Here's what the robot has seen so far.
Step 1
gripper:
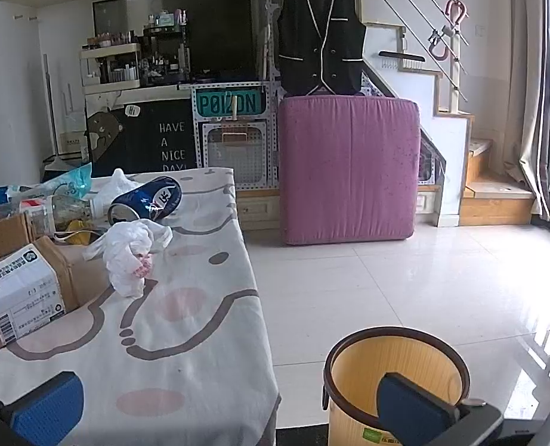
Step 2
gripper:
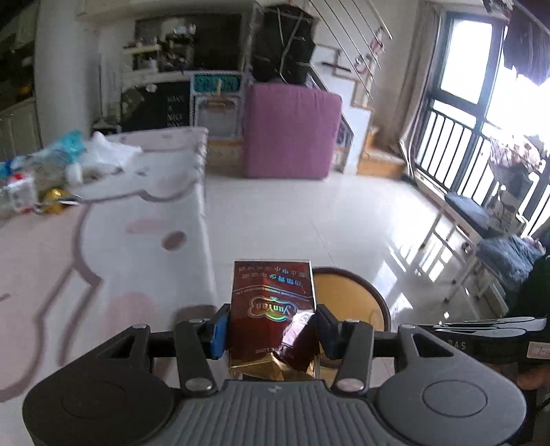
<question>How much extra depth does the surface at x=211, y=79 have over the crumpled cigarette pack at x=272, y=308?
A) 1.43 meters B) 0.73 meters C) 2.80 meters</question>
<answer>A)</answer>
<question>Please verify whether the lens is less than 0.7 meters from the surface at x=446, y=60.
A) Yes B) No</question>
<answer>B)</answer>
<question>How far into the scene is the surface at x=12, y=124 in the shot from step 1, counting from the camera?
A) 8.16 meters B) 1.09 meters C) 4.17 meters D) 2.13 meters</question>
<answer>D)</answer>
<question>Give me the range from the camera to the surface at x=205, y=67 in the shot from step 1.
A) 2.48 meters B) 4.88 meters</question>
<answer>A)</answer>
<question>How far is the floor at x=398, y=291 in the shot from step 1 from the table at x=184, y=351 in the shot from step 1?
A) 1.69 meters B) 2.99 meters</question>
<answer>A)</answer>
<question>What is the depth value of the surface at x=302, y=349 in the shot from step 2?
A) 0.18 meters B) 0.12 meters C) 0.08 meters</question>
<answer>B)</answer>
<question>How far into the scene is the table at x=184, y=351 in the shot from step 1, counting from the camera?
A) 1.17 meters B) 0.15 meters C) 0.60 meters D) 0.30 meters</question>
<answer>D)</answer>
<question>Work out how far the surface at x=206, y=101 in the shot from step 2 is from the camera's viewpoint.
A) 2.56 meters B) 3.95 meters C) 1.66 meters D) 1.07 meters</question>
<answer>C)</answer>
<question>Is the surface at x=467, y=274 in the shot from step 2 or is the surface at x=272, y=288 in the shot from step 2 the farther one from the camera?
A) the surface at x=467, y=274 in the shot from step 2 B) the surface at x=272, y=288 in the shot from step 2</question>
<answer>A)</answer>
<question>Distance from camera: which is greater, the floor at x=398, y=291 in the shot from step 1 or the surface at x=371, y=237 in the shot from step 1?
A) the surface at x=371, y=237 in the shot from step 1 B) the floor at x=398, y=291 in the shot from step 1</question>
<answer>A)</answer>
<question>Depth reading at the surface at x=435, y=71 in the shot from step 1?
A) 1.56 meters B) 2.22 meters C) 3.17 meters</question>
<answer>B)</answer>
